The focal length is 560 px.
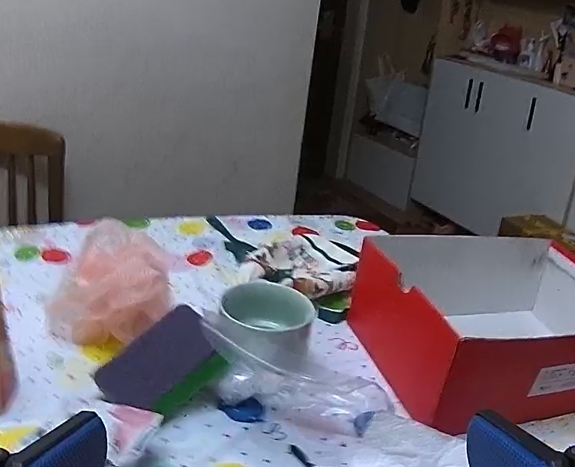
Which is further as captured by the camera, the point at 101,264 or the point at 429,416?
the point at 101,264

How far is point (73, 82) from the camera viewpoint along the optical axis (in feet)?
4.156

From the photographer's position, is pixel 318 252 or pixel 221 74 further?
pixel 221 74

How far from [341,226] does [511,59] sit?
2.169 m

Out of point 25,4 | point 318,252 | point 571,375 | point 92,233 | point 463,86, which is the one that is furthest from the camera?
point 463,86

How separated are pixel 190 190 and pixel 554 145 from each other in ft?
4.914

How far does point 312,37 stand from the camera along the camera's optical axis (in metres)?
1.524

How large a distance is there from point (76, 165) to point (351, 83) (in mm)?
2246

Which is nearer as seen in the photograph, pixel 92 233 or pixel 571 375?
pixel 571 375

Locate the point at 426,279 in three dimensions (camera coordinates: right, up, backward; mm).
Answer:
(157, -51, -622)

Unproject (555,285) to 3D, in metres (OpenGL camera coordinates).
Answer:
(0.335, -0.060, -0.643)

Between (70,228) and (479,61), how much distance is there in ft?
7.620

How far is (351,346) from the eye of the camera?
0.572 metres

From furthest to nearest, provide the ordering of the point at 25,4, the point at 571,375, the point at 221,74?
the point at 221,74, the point at 25,4, the point at 571,375

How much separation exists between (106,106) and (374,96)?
2.210m

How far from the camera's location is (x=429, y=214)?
292.0cm

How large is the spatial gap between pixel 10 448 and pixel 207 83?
1.227 meters

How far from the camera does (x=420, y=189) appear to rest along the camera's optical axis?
2.867m

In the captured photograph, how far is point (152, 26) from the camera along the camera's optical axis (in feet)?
4.290

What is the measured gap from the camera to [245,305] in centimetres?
51.7

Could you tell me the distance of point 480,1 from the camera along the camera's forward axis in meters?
2.662

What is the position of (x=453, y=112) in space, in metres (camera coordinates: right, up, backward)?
(0.803, 0.598, -2.607)

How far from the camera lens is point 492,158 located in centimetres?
241.0
